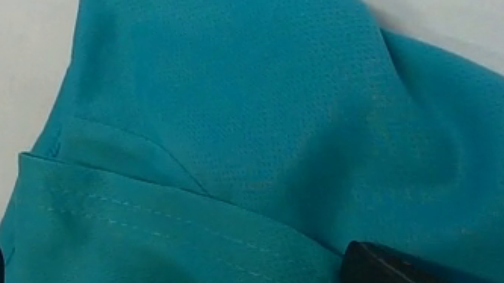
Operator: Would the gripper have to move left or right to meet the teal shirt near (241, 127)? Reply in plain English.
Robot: Right, judging by the image.
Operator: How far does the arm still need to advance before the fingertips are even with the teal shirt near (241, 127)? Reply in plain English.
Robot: 35 mm from the fingertips.
